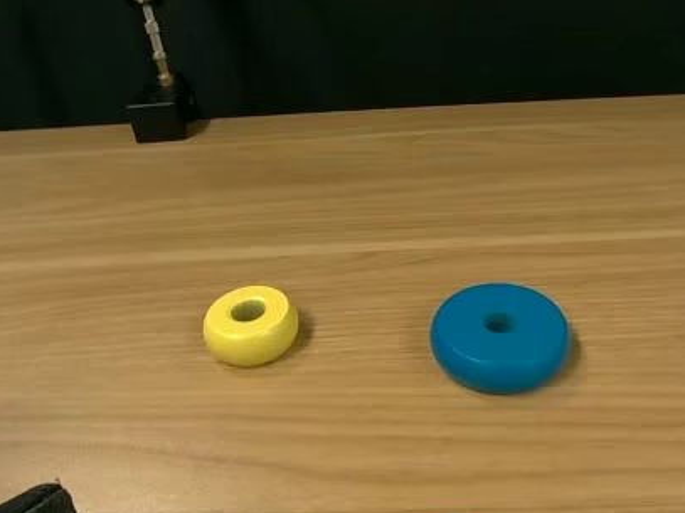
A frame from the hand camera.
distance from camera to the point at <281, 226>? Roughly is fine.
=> around 453 millimetres
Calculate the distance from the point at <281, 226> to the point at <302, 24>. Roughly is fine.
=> around 322 millimetres
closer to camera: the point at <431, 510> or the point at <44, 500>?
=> the point at <44, 500>
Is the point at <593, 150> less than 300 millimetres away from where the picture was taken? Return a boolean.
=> false
